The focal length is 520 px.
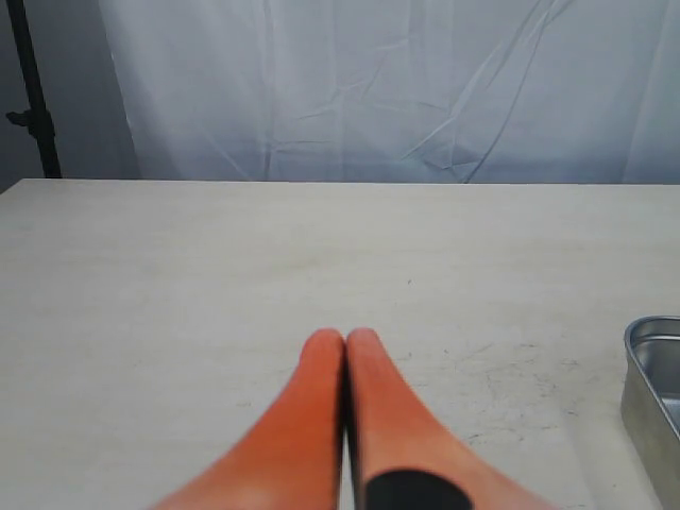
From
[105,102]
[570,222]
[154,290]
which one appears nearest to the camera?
[154,290]

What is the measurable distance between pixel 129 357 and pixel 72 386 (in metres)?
0.042

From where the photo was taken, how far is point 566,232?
0.581m

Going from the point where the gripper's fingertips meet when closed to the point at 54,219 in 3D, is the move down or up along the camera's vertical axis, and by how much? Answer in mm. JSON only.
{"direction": "up", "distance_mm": 45}

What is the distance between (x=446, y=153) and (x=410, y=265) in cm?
27.9

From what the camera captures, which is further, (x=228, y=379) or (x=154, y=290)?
(x=154, y=290)

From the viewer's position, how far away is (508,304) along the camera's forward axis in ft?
1.516

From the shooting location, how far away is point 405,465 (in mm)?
67

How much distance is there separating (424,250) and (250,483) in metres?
0.492

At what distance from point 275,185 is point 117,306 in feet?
0.940

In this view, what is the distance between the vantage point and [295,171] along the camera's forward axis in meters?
0.763

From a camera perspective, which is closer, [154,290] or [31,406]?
[31,406]

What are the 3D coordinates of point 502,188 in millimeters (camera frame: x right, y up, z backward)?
(213, 56, -686)

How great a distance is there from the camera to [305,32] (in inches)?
26.33

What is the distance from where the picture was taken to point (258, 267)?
0.516 metres

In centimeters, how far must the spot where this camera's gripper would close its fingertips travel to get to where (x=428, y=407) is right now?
26.2

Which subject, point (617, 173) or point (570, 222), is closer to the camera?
point (570, 222)

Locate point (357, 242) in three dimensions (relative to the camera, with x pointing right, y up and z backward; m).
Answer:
(0.020, -0.012, -0.558)

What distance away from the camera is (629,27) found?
2.151ft

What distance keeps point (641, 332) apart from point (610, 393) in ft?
0.188

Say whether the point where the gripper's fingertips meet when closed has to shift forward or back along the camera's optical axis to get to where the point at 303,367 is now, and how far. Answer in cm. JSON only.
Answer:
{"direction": "back", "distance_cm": 2.3}

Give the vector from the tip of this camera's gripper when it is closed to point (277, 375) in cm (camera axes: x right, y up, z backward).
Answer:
(-4.7, -7.4, -26.5)

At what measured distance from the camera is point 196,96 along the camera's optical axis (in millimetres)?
714

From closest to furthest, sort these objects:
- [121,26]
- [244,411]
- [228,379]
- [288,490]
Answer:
[288,490]
[244,411]
[228,379]
[121,26]

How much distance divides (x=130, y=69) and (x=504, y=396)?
61.0 centimetres

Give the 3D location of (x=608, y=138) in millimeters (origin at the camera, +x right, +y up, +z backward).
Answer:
(370, 127, -728)

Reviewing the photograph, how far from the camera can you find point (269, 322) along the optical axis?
1.441 feet
